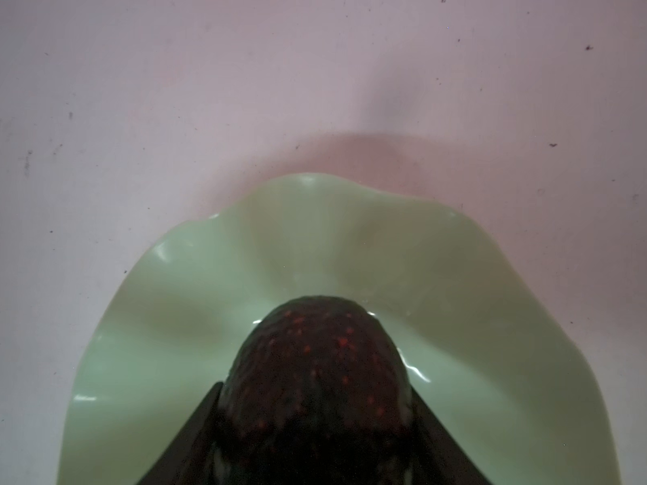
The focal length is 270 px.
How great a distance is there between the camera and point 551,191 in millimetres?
179

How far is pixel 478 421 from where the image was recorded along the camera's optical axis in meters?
0.14

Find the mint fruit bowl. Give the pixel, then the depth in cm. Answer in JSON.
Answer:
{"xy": [185, 294], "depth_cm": 14.3}

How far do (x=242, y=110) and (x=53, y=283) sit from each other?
0.19 m

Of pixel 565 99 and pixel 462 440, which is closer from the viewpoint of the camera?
pixel 462 440

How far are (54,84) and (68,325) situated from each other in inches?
7.57

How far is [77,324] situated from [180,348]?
102mm

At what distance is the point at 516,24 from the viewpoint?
197 millimetres

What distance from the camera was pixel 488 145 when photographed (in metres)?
0.19

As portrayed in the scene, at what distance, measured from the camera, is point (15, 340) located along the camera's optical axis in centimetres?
18.9

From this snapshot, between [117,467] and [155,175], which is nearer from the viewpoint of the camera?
[117,467]

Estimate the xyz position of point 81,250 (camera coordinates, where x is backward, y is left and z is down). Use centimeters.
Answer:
(-19.5, 18.4, 0.6)

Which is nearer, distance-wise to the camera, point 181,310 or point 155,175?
point 181,310

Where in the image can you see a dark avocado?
[314, 348]

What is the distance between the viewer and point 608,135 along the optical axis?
0.596 ft

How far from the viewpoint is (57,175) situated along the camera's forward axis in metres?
0.21

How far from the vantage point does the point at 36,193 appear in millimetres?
205

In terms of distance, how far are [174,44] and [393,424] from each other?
0.922 feet

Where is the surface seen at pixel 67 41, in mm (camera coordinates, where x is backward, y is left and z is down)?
(-224, 225, -165)
